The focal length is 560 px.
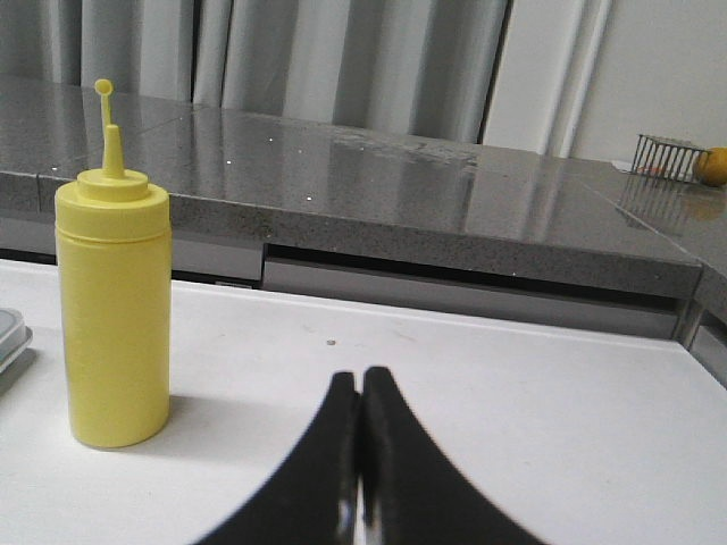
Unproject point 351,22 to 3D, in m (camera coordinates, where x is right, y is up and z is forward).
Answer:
(-0.017, 0.457, 1.084)

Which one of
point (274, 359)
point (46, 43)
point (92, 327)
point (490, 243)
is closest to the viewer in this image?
point (92, 327)

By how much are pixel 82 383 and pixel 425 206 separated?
0.419 metres

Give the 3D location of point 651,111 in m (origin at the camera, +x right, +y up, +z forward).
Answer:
(0.582, 0.295, 1.129)

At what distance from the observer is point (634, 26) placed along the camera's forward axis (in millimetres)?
1066

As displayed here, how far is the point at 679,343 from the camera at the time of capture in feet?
2.023

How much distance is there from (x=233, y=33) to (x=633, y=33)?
762 millimetres

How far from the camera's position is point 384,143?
1011 millimetres

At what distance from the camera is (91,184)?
30.5 centimetres

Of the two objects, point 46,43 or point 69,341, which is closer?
point 69,341

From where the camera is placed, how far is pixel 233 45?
109.1cm

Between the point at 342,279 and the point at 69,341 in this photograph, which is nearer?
the point at 69,341

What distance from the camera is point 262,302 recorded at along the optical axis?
0.576 m

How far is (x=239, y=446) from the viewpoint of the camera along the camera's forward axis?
0.379 metres

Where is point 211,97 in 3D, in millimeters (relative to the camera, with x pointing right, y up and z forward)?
(-297, 325, 1125)

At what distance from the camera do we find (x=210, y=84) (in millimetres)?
1116

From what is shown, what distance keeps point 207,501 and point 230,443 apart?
0.051 meters

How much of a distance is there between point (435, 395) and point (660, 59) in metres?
0.954

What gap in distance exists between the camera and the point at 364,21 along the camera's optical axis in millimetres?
1102

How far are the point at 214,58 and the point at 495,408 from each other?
2.986ft

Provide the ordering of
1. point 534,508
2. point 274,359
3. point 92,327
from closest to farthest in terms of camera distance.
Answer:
point 92,327
point 534,508
point 274,359

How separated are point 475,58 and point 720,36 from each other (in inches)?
18.44
